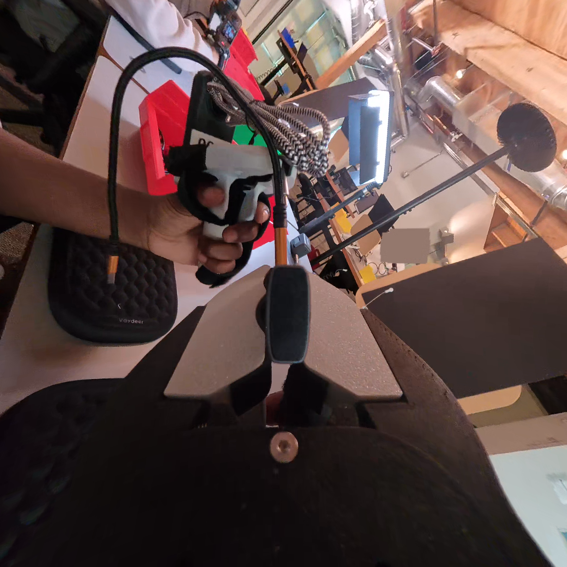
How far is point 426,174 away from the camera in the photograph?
16.262 feet

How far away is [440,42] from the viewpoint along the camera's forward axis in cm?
353.9

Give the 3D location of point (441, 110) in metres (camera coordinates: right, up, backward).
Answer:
(2.750, 3.017, -4.136)

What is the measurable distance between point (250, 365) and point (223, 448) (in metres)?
0.024

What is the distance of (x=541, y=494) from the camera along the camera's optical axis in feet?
9.933

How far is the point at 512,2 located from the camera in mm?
2761

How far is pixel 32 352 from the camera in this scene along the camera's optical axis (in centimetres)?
19.6

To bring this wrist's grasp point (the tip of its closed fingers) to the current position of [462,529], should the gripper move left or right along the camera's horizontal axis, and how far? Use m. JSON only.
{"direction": "right", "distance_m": 0.030}

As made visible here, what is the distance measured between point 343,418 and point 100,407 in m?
0.233

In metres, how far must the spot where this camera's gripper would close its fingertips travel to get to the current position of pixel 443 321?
0.563

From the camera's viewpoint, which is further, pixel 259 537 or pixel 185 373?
pixel 185 373

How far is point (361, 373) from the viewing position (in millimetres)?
70

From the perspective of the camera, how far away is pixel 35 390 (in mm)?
187

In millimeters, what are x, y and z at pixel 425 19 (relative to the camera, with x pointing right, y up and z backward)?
(2234, 4156, -3738)

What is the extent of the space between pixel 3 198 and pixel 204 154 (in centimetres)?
19.7

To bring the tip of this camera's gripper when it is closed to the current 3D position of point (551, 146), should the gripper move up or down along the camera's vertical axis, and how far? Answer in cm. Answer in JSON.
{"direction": "up", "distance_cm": 69.6}

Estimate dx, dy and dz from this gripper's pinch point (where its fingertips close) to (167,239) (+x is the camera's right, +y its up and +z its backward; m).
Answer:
(-0.109, 0.033, -0.079)

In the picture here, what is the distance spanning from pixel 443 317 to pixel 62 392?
26.12 inches

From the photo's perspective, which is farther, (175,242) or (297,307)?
(175,242)

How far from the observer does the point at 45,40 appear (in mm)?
639

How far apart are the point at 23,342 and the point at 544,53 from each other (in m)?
4.812

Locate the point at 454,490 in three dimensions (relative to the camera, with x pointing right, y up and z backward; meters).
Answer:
(0.032, -0.038, -0.044)

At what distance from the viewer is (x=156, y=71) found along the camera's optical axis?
60.0 cm

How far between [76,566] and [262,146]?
0.164m

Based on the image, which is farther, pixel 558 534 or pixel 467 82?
pixel 467 82

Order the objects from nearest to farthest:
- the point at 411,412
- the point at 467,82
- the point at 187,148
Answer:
the point at 411,412 < the point at 187,148 < the point at 467,82

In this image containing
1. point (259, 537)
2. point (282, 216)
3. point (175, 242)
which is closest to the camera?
point (259, 537)
